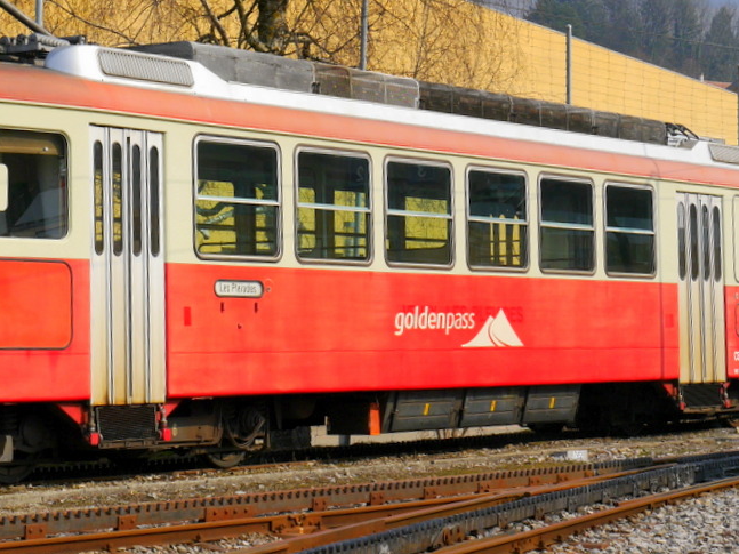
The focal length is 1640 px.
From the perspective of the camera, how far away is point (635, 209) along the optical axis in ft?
55.4

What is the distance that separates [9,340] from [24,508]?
3.78ft

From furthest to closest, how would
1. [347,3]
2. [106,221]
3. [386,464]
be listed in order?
[347,3]
[386,464]
[106,221]

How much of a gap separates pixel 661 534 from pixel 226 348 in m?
3.69

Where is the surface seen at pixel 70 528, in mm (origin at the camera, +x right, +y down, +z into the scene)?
(-1678, 1409, 9162)

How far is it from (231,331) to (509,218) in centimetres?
391

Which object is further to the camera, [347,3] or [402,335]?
[347,3]

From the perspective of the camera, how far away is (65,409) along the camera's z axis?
11.1m

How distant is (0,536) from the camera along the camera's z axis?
8854 millimetres

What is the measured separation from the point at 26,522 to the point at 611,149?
9.38m

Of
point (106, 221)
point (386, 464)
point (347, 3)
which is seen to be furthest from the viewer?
point (347, 3)

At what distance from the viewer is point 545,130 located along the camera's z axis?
1595 cm

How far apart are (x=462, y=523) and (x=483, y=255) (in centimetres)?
576

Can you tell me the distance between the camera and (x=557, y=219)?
1584 cm

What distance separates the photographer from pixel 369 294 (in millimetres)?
13658

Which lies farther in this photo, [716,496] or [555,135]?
[555,135]

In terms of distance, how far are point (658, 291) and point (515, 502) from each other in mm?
7501

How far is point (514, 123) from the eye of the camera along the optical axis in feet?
51.5

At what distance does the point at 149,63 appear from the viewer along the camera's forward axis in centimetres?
1190

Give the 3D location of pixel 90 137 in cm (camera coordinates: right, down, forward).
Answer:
(-193, -96, 1121)

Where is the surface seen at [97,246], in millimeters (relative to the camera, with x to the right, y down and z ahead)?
(-1883, -212, 11257)

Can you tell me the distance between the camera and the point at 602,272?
1645 cm

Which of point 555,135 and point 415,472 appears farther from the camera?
point 555,135
